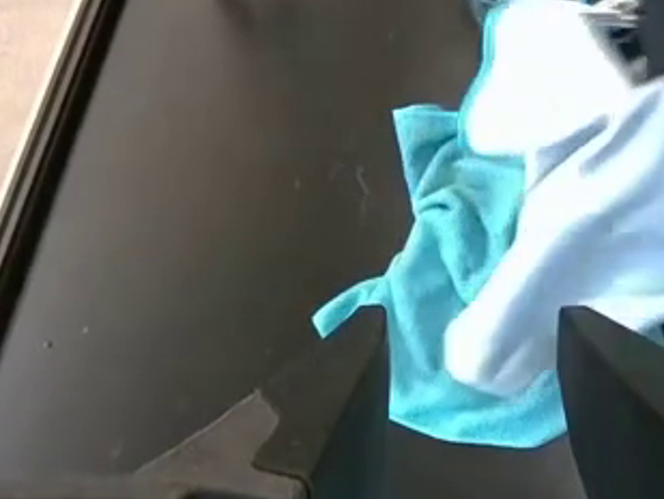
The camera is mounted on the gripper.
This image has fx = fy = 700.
Q1. The surface at column 13, row 117 vs the surface at column 454, row 467, which is nearer the lens?
A1. The surface at column 454, row 467 is the nearer one.

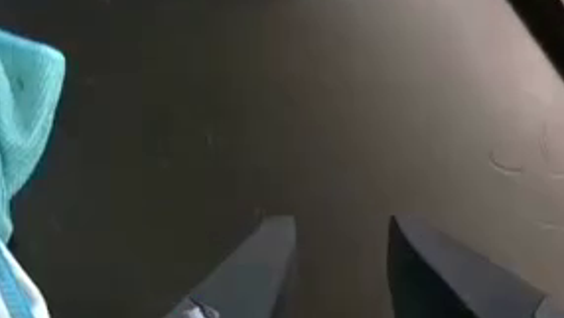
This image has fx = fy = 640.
Q2. The surface at column 413, row 115 vs the surface at column 192, row 218, which is nearer the lens?
A2. The surface at column 192, row 218 is the nearer one.

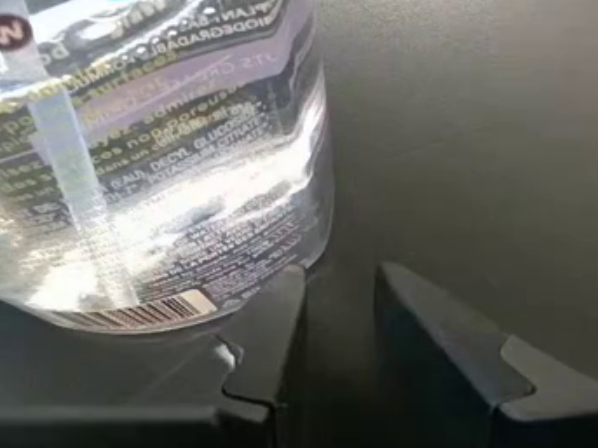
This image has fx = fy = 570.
Q3. The surface at column 553, row 410 vs the surface at column 21, row 400, which is nearer the lens?
A3. The surface at column 553, row 410 is the nearer one.

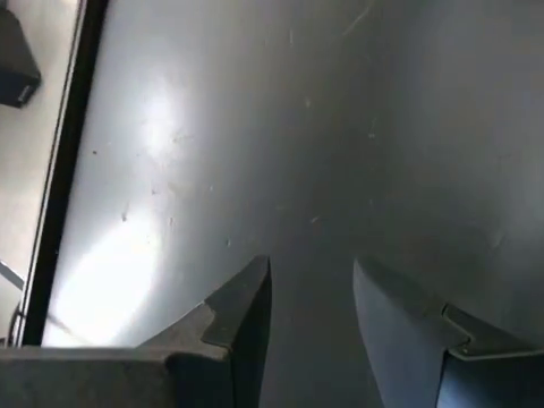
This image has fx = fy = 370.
Q4. The surface at column 356, row 125 vs the surface at column 529, row 235, which is nearer the lens?
A4. The surface at column 529, row 235 is the nearer one.

